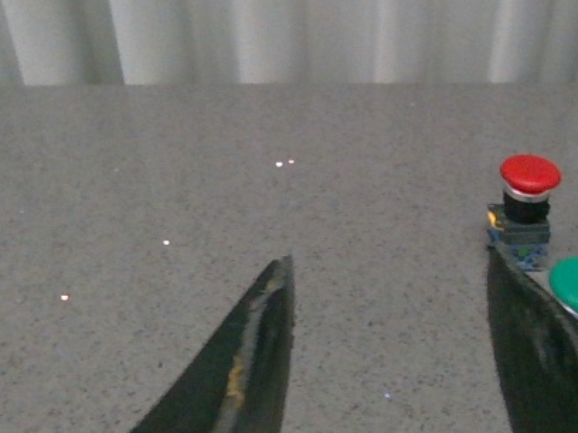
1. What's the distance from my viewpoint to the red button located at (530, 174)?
35.8 centimeters.
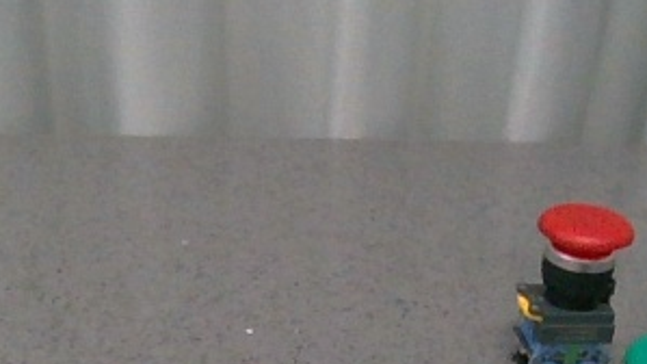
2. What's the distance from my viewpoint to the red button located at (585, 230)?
35.0 centimeters.
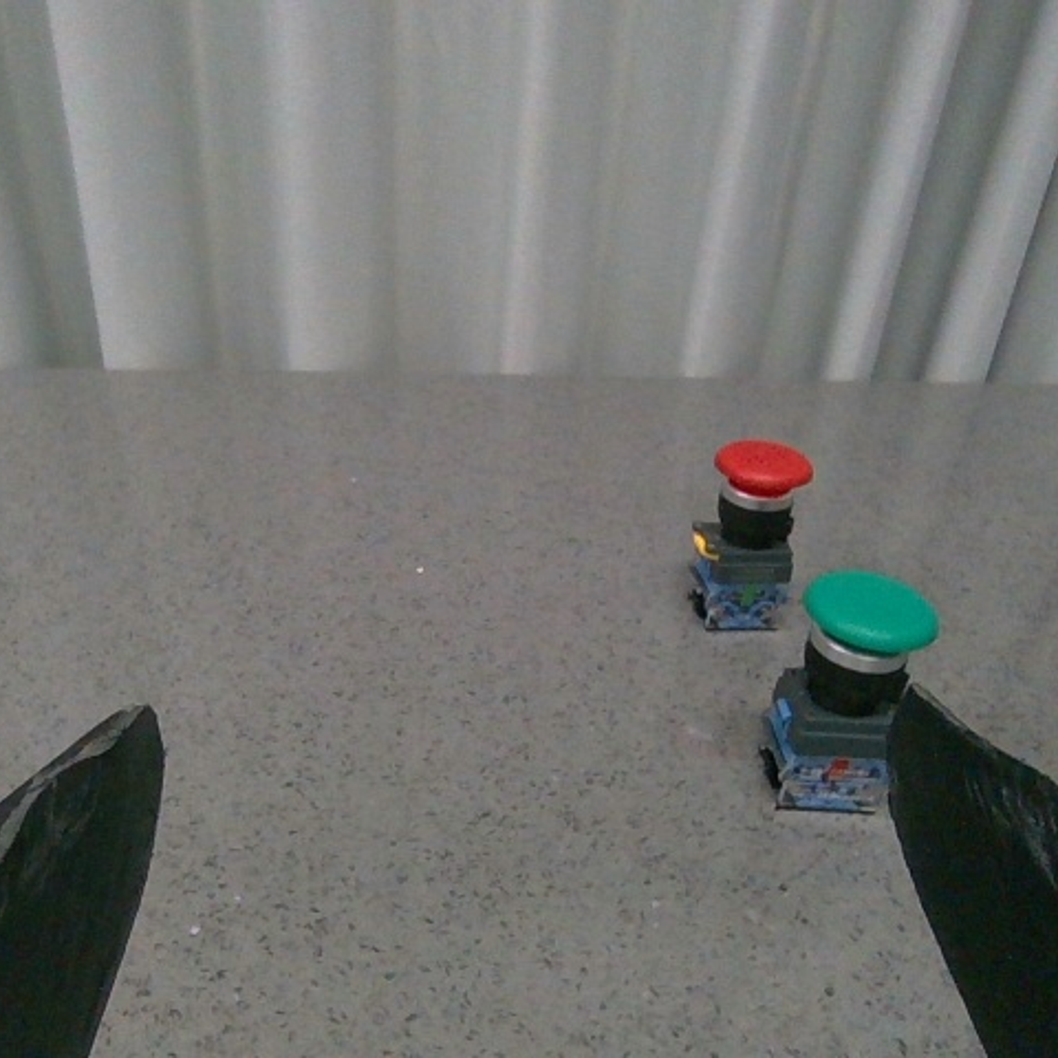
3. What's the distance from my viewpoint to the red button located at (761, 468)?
35.0 centimeters.
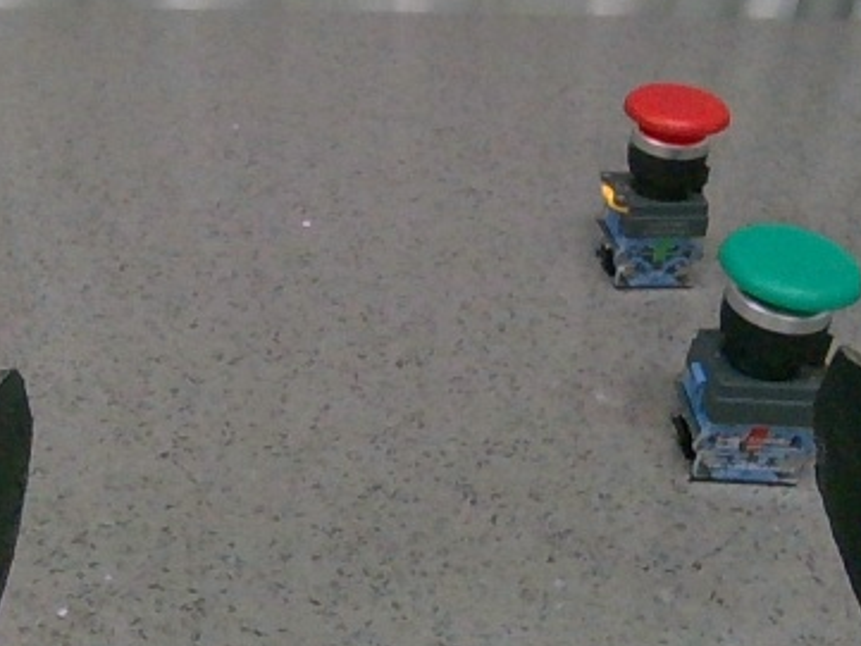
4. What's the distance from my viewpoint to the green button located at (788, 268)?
26.3 centimeters.
